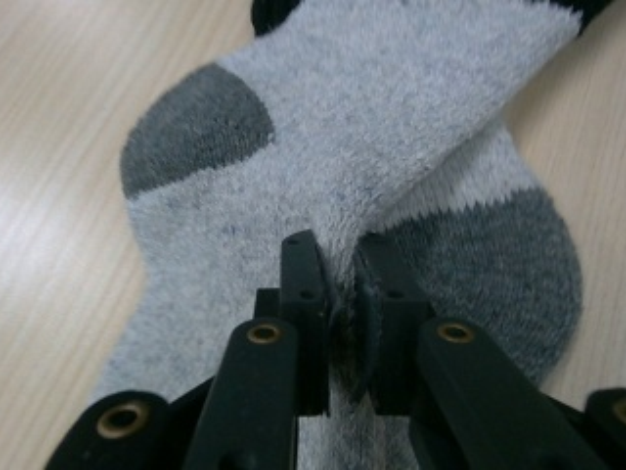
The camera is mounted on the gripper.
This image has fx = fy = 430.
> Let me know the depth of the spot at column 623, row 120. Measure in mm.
134 mm
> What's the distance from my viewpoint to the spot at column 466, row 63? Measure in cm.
11.3 cm
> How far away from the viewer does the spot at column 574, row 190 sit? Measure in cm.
13.0 cm
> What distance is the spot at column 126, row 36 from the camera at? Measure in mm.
221 mm
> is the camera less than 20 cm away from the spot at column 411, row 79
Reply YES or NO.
YES
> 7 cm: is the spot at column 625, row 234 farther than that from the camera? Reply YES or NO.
YES
